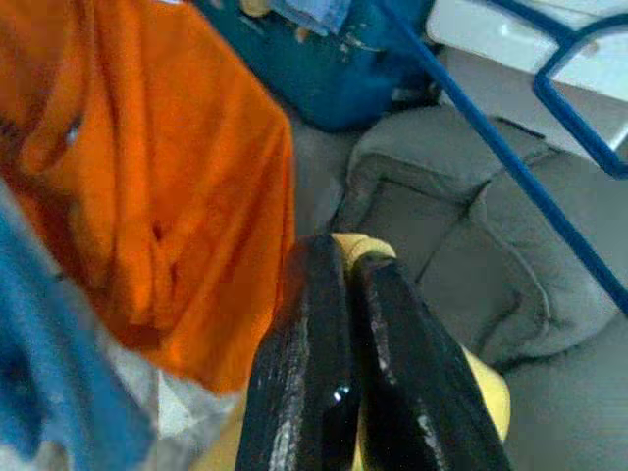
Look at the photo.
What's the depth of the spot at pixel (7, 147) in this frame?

38.1 cm

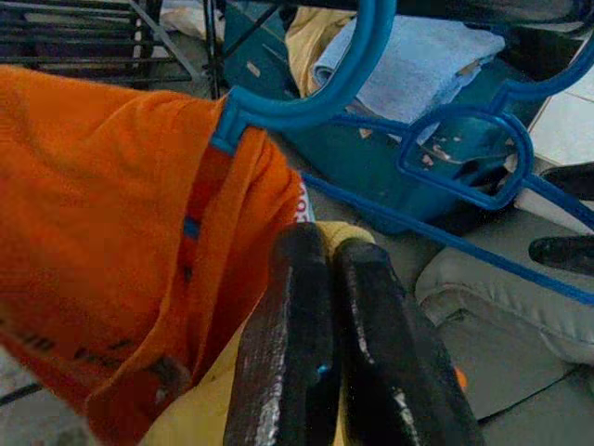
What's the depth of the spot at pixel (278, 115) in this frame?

11.0 cm

